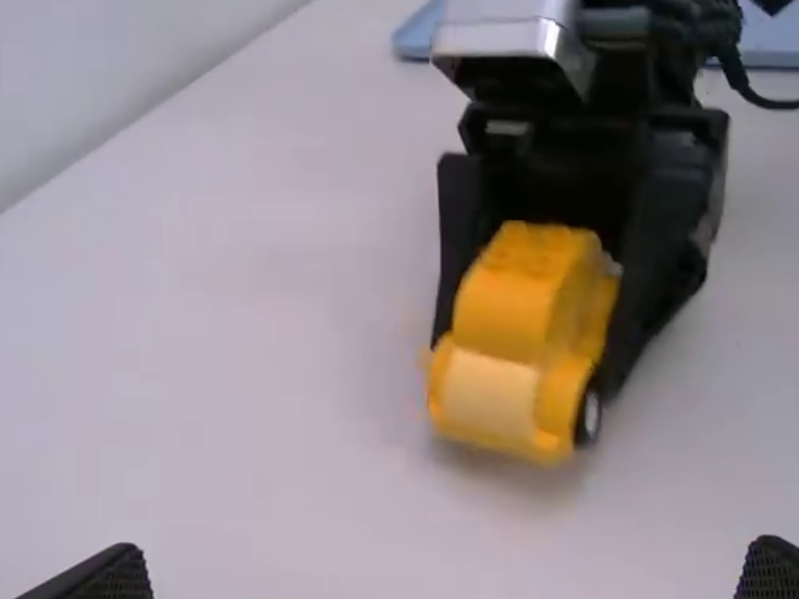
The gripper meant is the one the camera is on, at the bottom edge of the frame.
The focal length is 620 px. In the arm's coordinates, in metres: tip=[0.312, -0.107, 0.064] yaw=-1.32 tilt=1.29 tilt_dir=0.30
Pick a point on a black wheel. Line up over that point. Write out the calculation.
Black wheel: pixel (590, 415)
Where the gripper would land: below the picture
Error right in the picture ≈ 0.038 m
Error up in the picture ≈ 0.093 m
Picture right, in the arm's axes = (cos(yaw), sin(yaw)) = (cos(-1.32), sin(-1.32)) = (0.248, -0.969)
Picture up, in the arm's axes = (-sin(yaw), cos(yaw)) = (0.969, 0.248)
Move = error right · picture right + error up · picture up = 0.038 · (0.248, -0.969) + 0.093 · (0.969, 0.248) = (0.100, -0.014) m
Goal = tip + move = (0.312, -0.107) + (0.100, -0.014) = (0.412, -0.121) m
Distance to move = √(0.100² + (-0.014)²) = 0.101 m
Lined up already (within 0.02 m)? 0.101 ≥ 0.02, so no
